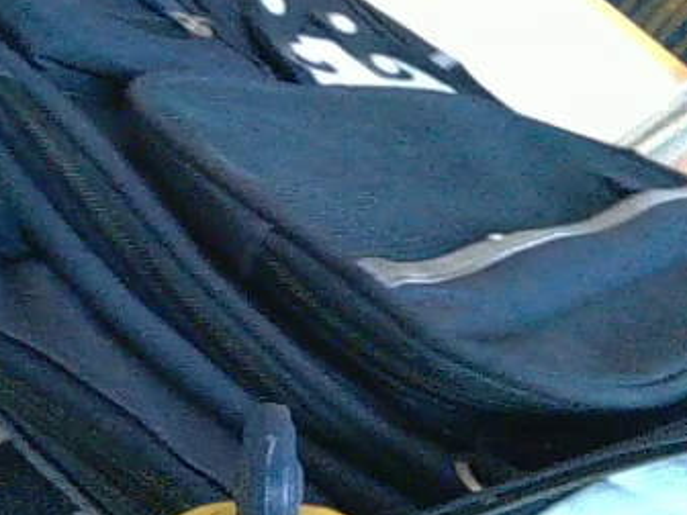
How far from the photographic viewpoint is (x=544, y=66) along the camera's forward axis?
2.595 ft

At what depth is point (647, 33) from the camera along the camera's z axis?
2.603 feet

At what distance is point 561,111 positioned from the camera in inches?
33.58

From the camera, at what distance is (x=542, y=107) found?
2.750 feet

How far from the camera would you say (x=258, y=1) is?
0.383 metres

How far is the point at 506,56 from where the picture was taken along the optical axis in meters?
0.762

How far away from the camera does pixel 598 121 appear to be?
0.883 metres

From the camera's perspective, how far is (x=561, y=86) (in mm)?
820

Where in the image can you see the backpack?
(407, 215)
